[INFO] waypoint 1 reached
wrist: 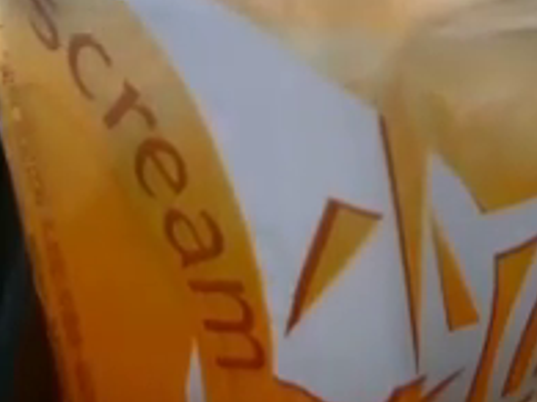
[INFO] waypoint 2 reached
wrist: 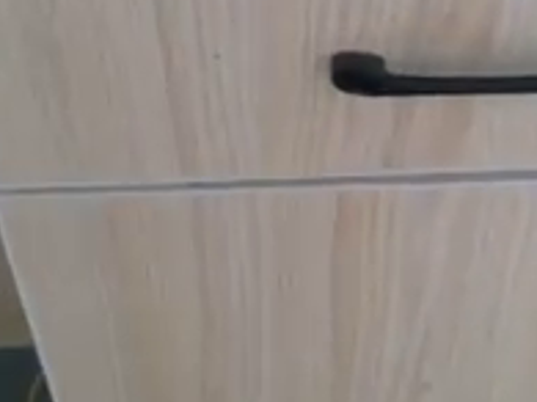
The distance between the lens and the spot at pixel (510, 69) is 396 mm.
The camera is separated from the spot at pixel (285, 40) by 377 mm.
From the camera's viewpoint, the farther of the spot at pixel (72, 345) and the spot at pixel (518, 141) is the spot at pixel (72, 345).
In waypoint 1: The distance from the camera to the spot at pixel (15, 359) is 80 mm.
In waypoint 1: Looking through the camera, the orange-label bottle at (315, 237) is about 69 mm away.
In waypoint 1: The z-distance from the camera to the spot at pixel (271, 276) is 71 mm.
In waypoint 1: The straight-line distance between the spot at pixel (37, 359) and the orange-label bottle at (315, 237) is 32 mm.
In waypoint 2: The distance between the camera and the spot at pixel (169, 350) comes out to 543 mm.
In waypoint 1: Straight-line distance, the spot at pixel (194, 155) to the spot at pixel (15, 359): 27 mm.
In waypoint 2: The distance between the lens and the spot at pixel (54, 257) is 475 mm.
